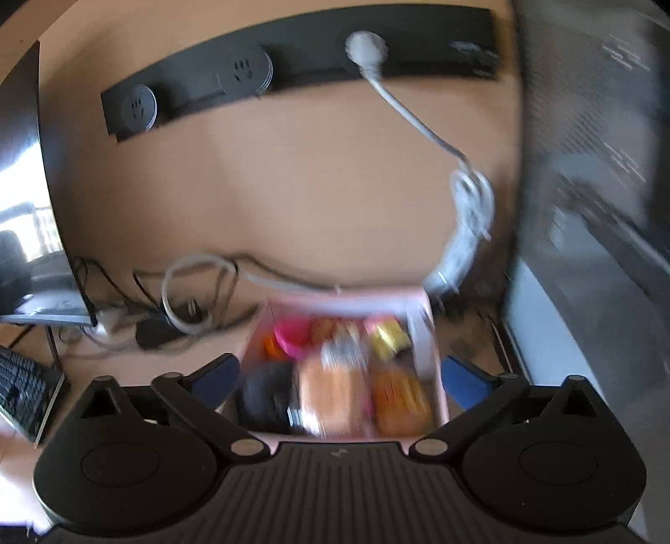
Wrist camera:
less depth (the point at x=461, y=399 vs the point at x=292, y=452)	The point at x=292, y=452.
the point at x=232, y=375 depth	12 cm.
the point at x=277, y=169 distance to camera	34 cm.
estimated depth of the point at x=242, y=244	40 cm.
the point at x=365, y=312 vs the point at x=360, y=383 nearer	The point at x=360, y=383.
